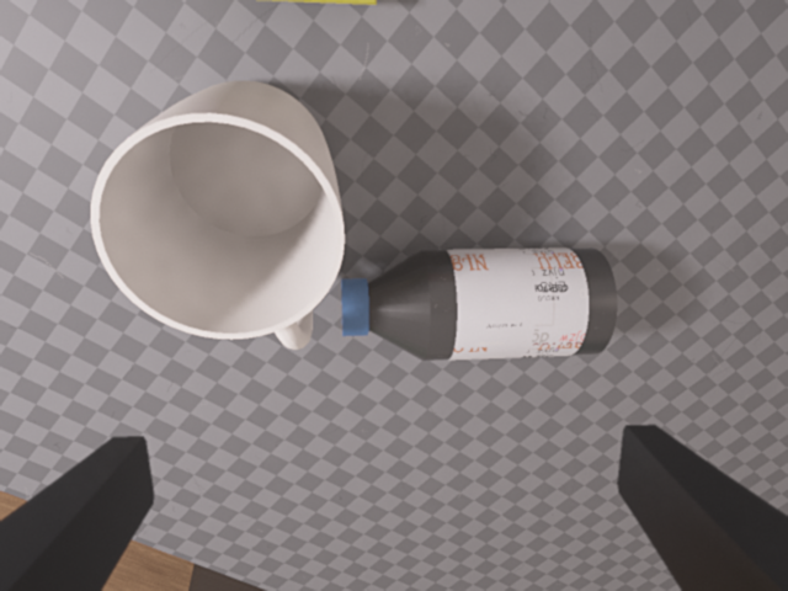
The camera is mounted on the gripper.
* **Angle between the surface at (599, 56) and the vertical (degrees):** 90°
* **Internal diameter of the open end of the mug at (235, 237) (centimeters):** 8.1 centimetres
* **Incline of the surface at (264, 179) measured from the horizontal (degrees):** 0°
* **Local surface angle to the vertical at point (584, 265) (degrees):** 19°
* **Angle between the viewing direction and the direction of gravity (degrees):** 31°
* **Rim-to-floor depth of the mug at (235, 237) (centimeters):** 8.3 centimetres
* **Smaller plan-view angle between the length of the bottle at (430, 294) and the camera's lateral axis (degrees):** 2°
